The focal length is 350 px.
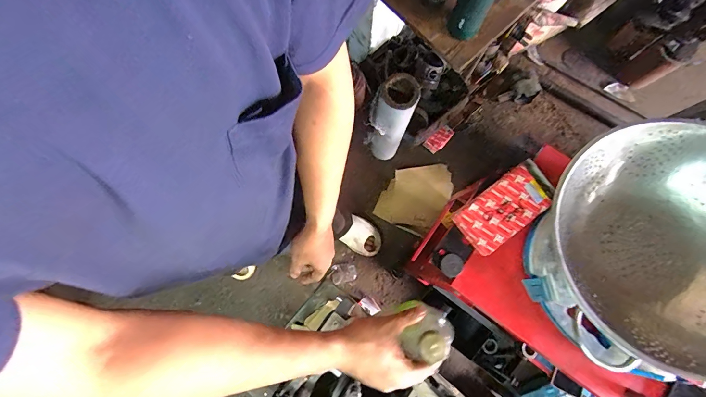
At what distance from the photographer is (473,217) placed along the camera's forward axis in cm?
61.3

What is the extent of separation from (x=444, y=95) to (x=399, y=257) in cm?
63.8

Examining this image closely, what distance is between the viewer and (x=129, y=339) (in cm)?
29.5

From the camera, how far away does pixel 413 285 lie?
4.315ft

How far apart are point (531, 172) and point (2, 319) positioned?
707 millimetres

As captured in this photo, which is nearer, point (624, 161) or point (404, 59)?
point (624, 161)

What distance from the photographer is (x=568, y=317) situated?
572mm

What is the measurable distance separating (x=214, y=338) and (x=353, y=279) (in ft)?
3.31

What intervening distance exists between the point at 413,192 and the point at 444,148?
0.794 ft

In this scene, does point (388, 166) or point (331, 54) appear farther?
point (388, 166)

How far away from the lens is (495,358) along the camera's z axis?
37.72 inches

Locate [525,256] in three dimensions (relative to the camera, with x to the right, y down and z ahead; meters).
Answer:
(0.302, 0.101, 0.603)

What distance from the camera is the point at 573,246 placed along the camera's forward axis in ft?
1.87

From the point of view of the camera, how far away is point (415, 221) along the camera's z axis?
134.5 cm

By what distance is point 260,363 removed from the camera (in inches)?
13.42

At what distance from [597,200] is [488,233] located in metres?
0.19

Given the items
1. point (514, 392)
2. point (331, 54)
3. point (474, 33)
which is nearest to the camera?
point (331, 54)

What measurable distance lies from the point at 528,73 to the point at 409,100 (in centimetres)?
77.0

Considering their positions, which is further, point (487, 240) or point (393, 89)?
point (393, 89)

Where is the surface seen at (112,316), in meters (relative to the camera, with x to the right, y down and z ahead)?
(-0.208, 0.102, 0.299)

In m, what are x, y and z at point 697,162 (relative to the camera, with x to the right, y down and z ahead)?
(0.532, -0.056, 0.534)

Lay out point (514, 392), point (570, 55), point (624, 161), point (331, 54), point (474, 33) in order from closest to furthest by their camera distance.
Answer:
point (331, 54) < point (624, 161) < point (474, 33) < point (514, 392) < point (570, 55)

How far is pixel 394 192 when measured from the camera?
1.37m
